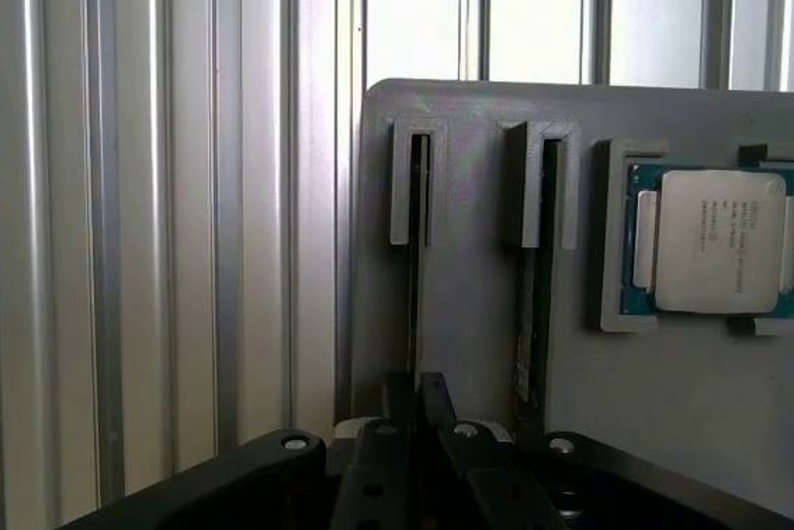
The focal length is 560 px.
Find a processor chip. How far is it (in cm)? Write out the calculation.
Location: (721, 221)
Edges: (716, 312), (724, 170)
Apparent span = √((724 - 716)² + (312 - 170)²) = 142 px
Actual span ≈ 4.1 cm
Distance = focal length × actual span / apparent span = 560 × 4.1 / 142 = 16.2 cm
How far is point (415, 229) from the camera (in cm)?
15.7
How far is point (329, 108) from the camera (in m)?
0.18
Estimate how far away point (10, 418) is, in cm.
18.1
